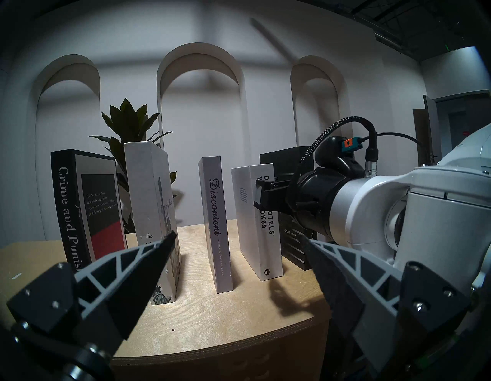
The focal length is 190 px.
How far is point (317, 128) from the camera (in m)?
2.15
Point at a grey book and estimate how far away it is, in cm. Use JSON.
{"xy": [210, 166], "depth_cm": 29.9}
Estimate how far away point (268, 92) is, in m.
1.76
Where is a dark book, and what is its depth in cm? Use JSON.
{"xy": [89, 214], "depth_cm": 27.9}
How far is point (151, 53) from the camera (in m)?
1.45
